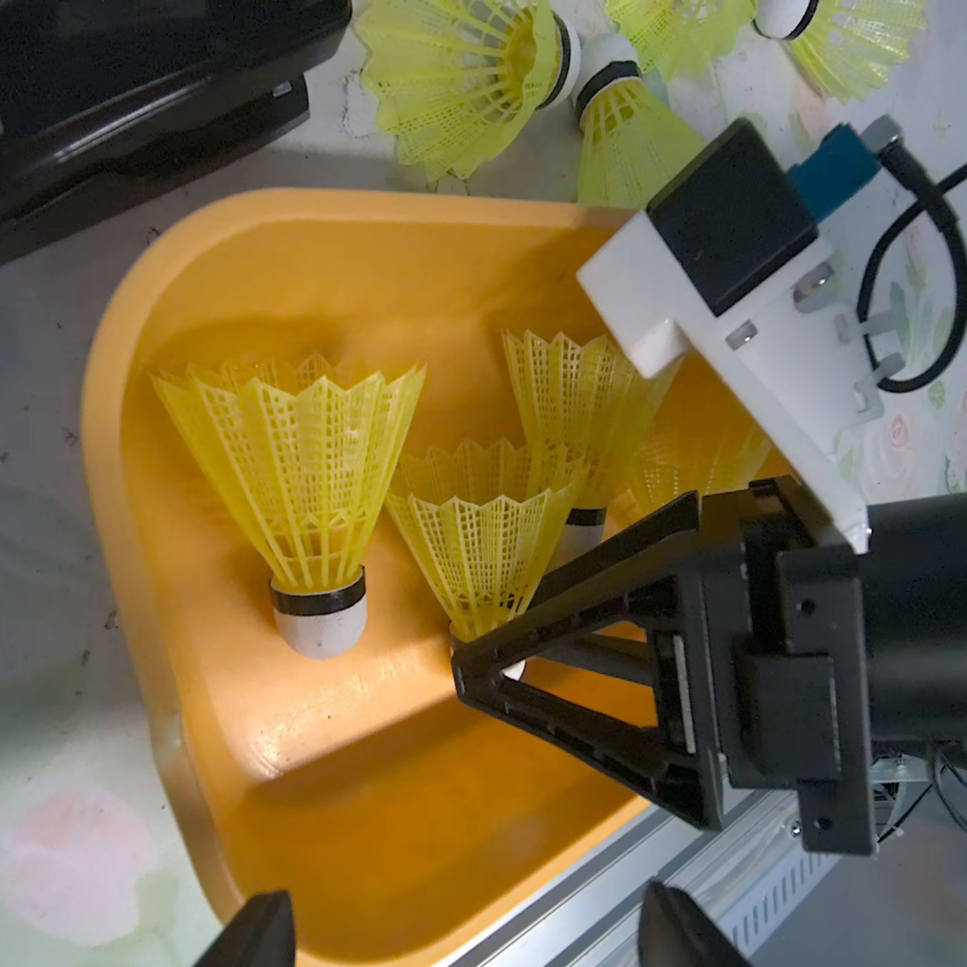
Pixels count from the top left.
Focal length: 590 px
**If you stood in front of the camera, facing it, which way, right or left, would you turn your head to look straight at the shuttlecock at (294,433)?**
right

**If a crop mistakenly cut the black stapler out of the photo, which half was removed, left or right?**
left

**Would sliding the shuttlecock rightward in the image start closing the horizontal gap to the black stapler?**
no

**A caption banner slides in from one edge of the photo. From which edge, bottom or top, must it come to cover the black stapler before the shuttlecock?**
top

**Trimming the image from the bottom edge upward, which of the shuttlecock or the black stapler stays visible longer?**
the black stapler

